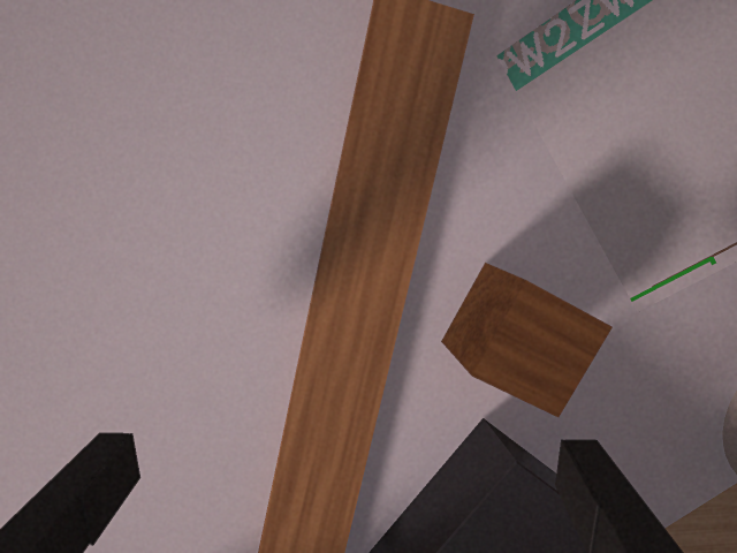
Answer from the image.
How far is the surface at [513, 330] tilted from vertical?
90°.

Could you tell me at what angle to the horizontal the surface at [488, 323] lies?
90°.

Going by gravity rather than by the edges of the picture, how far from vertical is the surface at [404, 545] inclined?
0°.

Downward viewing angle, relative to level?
77°.

